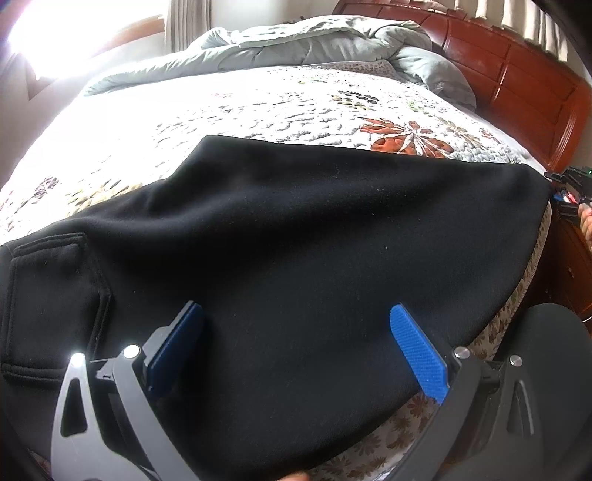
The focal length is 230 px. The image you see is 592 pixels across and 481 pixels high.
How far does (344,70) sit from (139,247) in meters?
0.81

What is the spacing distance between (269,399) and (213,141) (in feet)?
0.61

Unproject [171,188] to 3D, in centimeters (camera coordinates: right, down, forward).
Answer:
(-9.1, -3.9, 14.2)

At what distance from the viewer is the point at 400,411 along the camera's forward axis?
0.274 feet

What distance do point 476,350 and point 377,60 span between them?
0.92 metres

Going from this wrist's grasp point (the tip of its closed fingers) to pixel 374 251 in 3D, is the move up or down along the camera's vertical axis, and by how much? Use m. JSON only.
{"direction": "up", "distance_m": 0.030}

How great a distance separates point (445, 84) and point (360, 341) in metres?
0.92

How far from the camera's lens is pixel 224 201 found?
0.14 m

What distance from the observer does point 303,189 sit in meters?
0.15

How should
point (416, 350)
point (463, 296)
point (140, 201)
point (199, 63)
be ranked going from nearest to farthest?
point (416, 350) < point (463, 296) < point (140, 201) < point (199, 63)

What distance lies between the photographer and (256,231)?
131mm

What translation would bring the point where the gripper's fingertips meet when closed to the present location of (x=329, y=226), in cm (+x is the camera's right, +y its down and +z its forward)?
(2.0, -4.5, 1.0)

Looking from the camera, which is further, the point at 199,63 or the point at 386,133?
the point at 199,63

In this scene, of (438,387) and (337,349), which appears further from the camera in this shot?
(337,349)

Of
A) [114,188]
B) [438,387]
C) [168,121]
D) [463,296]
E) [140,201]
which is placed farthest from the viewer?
[168,121]

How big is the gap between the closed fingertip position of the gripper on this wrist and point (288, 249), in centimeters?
3.2

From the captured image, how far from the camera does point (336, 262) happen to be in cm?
12.7

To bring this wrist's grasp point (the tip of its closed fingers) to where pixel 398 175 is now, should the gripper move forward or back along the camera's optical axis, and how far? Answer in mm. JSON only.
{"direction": "forward", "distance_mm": 43}

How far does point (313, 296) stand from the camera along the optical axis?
0.11 m

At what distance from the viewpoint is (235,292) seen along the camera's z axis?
11.5cm

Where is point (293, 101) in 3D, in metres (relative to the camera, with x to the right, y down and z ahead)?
(-0.007, -0.230, 0.319)

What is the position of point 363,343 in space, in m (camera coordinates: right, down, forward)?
(0.032, 0.049, 0.099)

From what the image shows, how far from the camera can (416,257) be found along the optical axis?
0.431 feet

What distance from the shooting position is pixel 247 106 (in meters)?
0.30

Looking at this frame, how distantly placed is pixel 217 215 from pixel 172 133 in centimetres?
20.6

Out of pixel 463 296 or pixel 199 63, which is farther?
pixel 199 63

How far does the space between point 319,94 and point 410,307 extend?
413 millimetres
